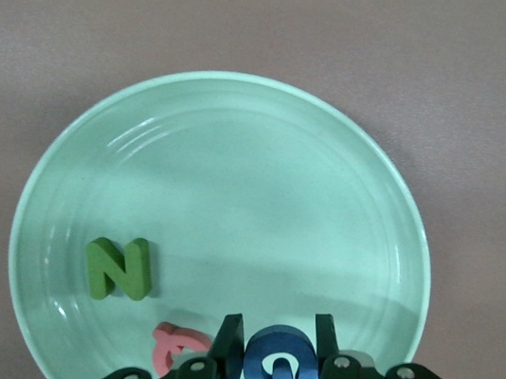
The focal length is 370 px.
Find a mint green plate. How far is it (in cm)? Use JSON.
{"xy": [278, 218], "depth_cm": 18.8}
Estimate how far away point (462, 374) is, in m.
0.207
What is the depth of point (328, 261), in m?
0.192
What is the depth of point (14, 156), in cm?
18.8
